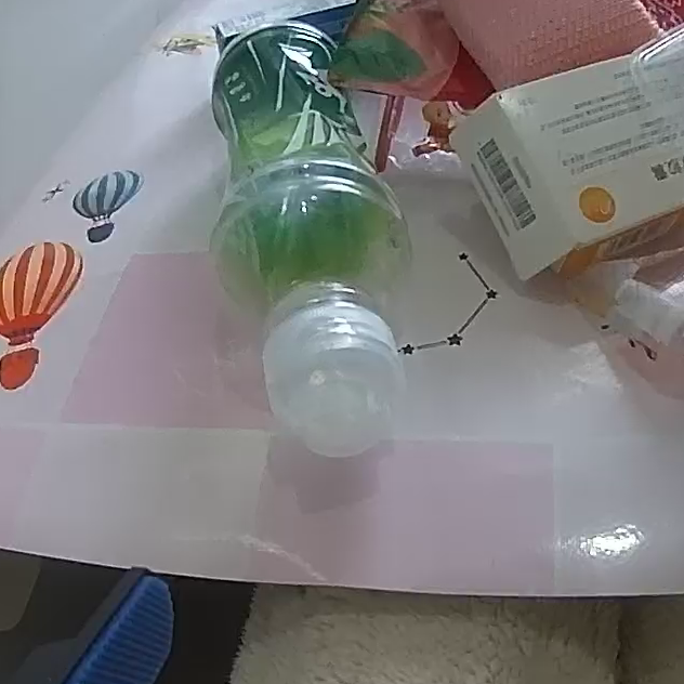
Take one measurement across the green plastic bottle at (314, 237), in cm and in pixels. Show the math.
True span ≈ 6.0 cm
Edge pixels: (219, 275), (398, 205)
Span in pixels = √((398 − 219)² + (275 − 205)²) = 192 px
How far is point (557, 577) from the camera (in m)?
0.17
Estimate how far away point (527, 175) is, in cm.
22.1
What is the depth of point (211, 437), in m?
0.21
